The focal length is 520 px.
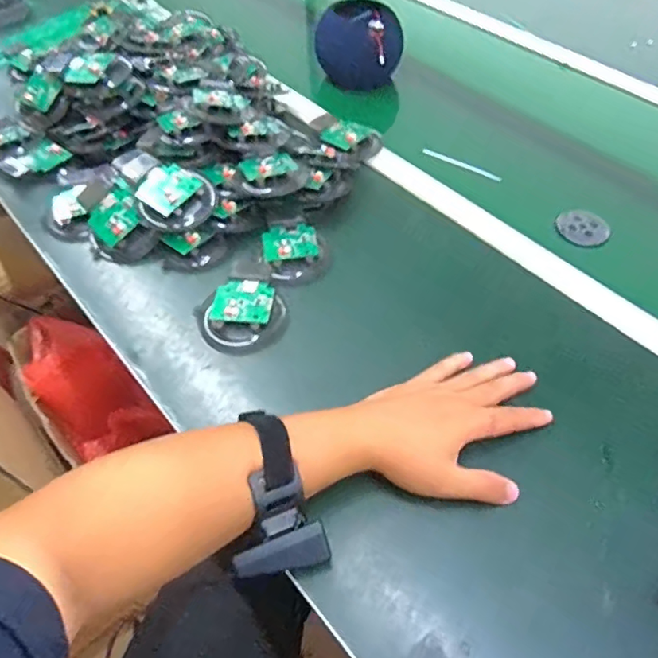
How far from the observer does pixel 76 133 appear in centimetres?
71.4

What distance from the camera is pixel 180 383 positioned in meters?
0.510

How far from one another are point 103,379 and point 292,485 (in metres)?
0.702

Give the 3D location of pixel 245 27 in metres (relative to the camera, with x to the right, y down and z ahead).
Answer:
(-0.357, -1.301, 2.321)

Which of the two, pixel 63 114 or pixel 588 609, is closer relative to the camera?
pixel 588 609

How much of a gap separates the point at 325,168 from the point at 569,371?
0.367 metres

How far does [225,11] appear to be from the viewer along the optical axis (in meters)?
2.278

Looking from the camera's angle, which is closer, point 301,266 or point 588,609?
point 588,609

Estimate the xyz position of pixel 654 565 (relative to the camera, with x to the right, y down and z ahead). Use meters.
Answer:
(0.253, 0.184, 0.389)

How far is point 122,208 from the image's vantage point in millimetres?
617

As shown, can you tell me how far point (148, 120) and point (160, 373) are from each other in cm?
37.3

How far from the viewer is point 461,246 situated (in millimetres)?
625

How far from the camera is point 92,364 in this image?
0.957 metres

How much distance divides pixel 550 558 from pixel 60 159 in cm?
74.3

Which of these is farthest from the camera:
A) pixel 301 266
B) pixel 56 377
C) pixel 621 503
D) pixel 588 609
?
pixel 56 377

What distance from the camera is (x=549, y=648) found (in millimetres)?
363

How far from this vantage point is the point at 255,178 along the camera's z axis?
2.004ft

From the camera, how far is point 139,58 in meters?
0.760

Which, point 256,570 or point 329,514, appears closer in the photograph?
point 256,570

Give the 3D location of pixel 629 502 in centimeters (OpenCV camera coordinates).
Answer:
(25.4, 14.6, 42.4)

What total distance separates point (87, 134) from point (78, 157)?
0.032m

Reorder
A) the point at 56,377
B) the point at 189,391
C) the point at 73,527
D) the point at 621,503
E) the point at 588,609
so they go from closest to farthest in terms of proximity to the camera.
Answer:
the point at 73,527
the point at 588,609
the point at 621,503
the point at 189,391
the point at 56,377

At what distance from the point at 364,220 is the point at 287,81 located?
204.3cm
